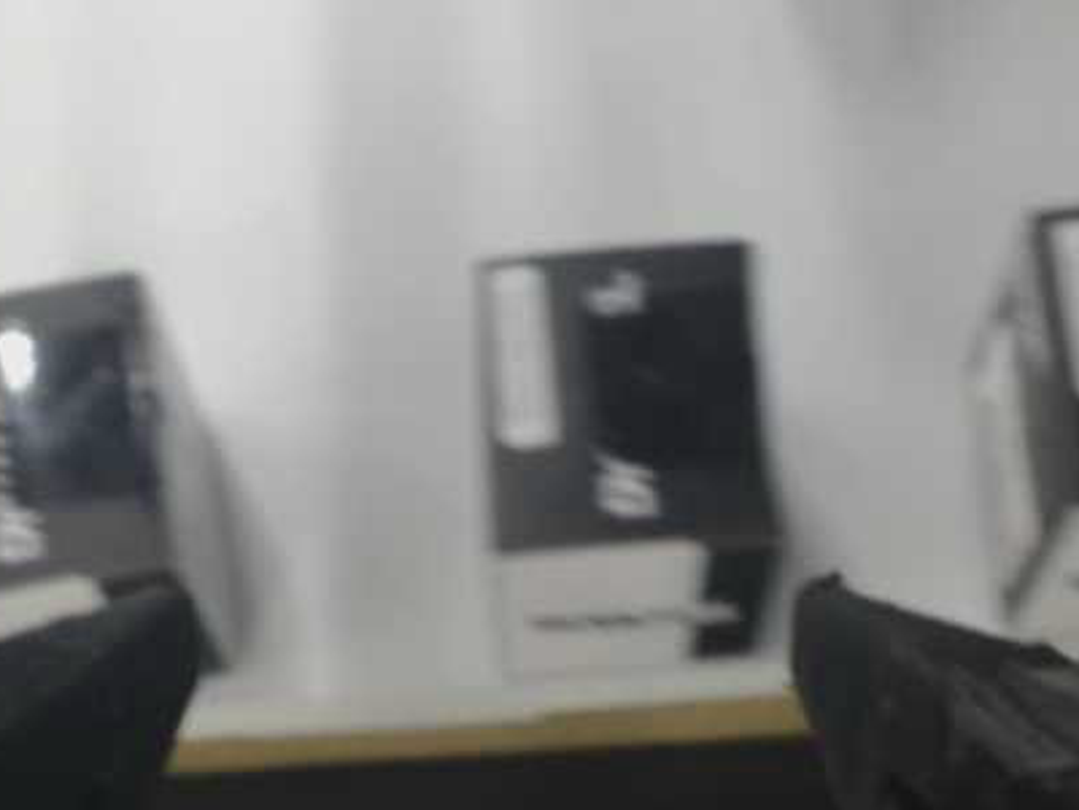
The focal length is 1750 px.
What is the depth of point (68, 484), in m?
0.297
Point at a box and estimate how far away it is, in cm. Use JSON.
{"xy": [632, 508], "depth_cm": 29.0}
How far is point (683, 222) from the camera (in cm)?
37.1
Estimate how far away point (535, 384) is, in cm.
30.0
